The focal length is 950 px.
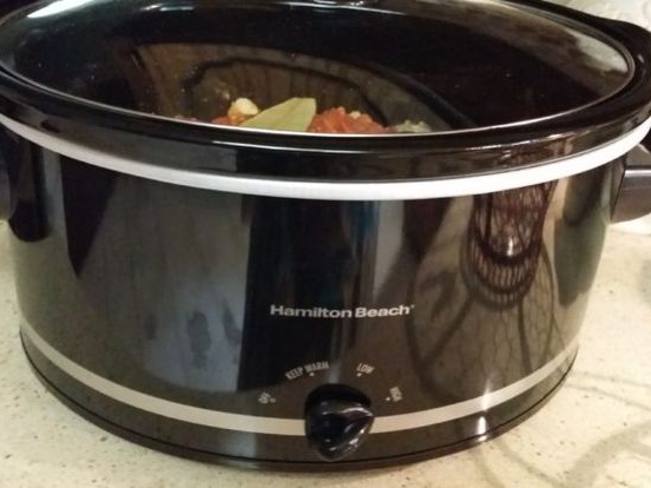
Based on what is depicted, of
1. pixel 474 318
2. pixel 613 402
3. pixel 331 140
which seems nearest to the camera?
pixel 331 140

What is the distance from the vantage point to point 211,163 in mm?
478

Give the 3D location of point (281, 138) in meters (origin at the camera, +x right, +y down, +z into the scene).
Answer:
(-0.02, -0.05, 0.47)

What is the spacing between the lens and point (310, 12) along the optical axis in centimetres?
78

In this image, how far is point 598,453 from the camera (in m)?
0.64

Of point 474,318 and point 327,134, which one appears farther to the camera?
point 474,318

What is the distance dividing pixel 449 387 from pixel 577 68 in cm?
25

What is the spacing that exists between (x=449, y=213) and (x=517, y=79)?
0.72 ft

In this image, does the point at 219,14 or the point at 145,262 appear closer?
the point at 145,262

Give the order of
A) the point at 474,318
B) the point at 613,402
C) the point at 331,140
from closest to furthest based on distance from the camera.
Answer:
the point at 331,140, the point at 474,318, the point at 613,402

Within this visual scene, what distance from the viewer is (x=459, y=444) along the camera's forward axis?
2.03ft

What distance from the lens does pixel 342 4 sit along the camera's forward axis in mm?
779

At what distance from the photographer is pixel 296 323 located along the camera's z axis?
53 cm

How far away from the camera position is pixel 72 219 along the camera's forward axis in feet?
1.83

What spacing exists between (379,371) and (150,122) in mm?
197

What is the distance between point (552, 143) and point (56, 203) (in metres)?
0.29

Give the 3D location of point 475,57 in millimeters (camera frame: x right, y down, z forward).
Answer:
(116, -144, 730)

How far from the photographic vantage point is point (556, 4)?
0.78 m

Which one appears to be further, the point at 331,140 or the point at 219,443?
the point at 219,443

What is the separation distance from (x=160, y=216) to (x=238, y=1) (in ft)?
1.06

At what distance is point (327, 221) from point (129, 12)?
0.33 metres

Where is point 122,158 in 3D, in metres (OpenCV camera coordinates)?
(-0.11, -0.05, 0.50)

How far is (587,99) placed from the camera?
24.5 inches
